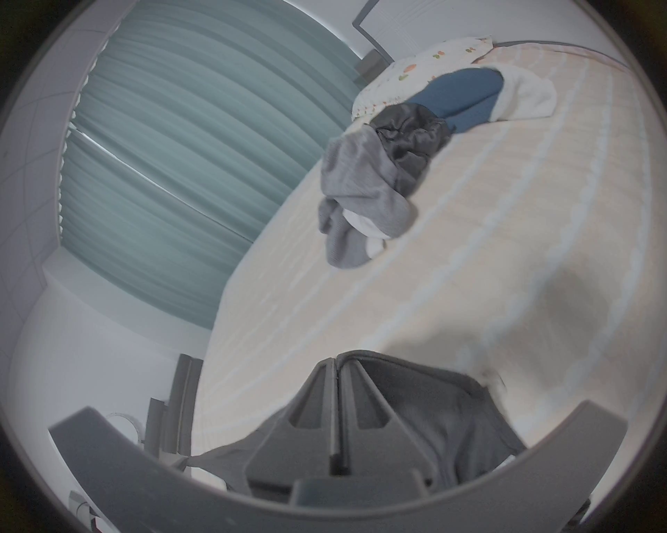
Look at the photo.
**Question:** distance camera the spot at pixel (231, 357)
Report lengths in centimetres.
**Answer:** 51.1 cm

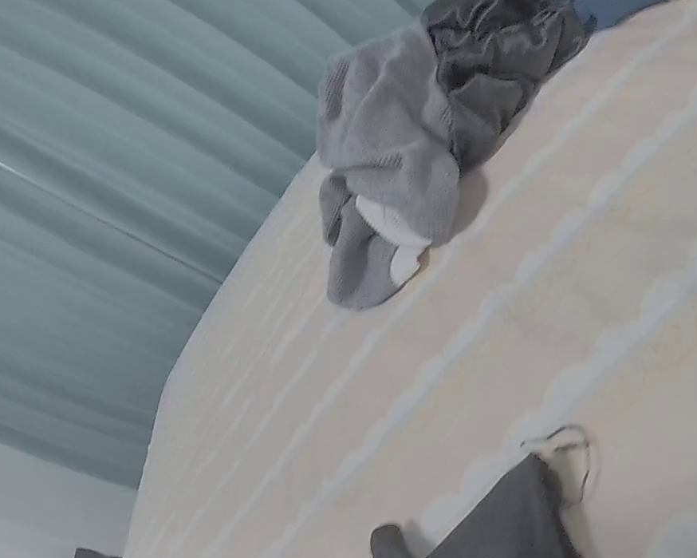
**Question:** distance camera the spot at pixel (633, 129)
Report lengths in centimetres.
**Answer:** 20.2 cm

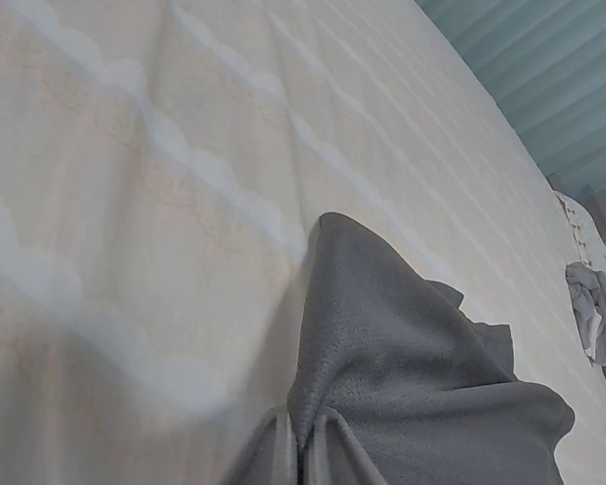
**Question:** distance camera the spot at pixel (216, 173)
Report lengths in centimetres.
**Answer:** 13.4 cm

